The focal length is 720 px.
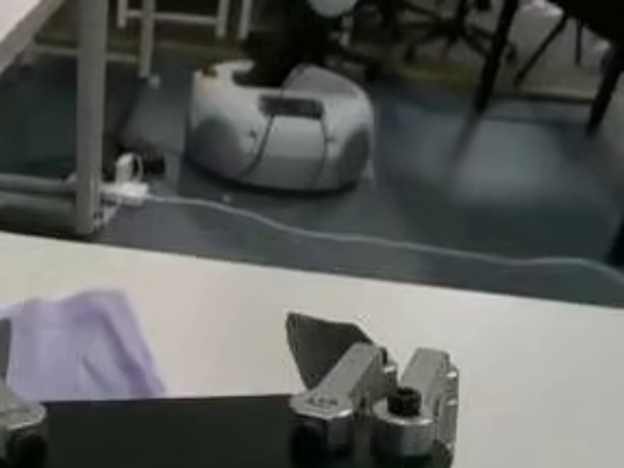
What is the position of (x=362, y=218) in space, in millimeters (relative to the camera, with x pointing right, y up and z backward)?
(132, 45, -2161)

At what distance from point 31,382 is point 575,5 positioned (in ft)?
7.70

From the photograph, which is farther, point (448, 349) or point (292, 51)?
point (292, 51)

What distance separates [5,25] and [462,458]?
2.175ft

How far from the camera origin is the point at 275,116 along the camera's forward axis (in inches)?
79.59

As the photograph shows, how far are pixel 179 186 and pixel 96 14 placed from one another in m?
0.72

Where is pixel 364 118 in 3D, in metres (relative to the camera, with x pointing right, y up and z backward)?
(0.139, 0.335, -2.164)

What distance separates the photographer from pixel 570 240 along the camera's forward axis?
2267 millimetres

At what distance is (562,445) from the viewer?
346mm

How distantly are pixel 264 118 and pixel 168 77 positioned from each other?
1.02 m

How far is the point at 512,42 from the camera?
384.0 cm

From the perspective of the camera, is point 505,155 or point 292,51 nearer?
point 292,51

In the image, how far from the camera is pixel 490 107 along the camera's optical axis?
3140 mm

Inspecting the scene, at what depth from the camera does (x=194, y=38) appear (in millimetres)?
3374

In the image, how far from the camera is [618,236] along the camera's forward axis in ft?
6.91

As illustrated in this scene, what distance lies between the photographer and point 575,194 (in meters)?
2.55

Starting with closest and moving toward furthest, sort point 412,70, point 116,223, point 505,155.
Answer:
point 116,223 → point 505,155 → point 412,70

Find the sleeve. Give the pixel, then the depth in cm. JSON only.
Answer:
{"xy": [40, 351], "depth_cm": 32.6}
